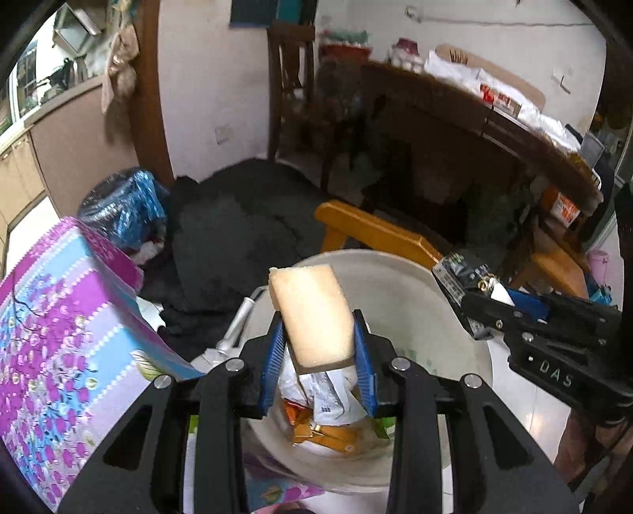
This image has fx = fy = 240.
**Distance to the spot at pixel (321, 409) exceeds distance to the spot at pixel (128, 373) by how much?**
89 millimetres

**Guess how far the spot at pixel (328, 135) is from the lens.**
1066 millimetres

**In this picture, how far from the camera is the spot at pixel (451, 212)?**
947 millimetres

